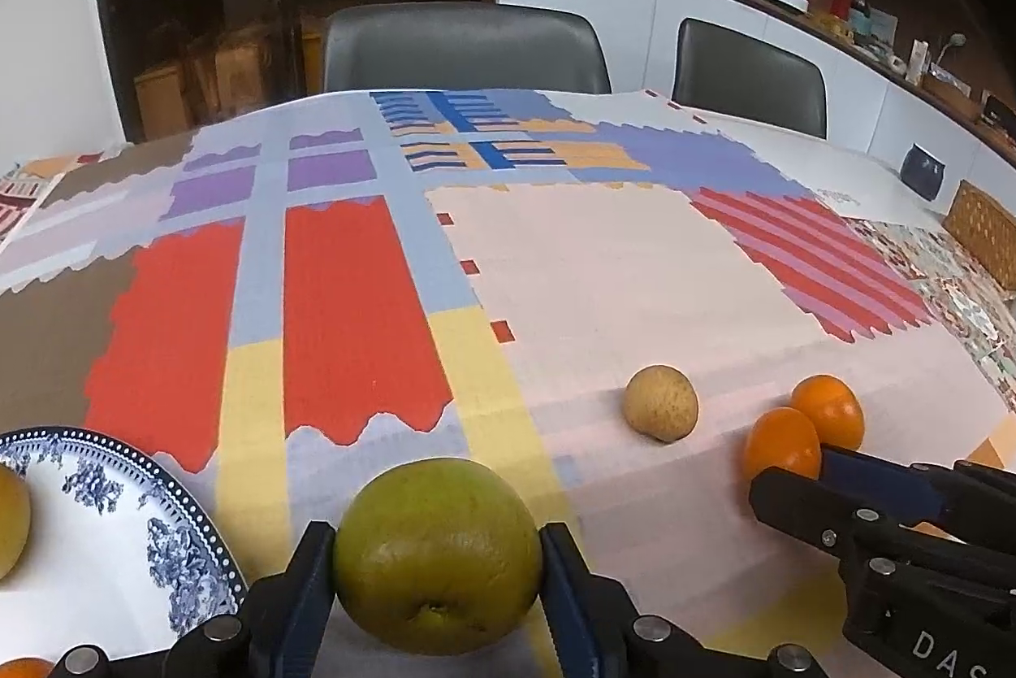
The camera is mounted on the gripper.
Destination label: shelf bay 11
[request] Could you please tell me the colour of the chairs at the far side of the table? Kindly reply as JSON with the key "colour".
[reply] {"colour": "black"}
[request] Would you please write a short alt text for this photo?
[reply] A robotic gripper holds a round fruit above a table with other fruit and a plate.
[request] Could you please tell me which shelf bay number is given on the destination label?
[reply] Shelf bay 11
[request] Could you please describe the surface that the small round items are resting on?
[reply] They are resting on a table covered with a colourful patterned cloth.
[request] To pick up the large green fruit at [438, 554], how wide is it across? No need to be exact.
[reply] roughly 44 mm
[request] What distance separates the blue-patterned plate at [175, 546] from the camera? No need to be exact.
[reply] roughly 127 mm
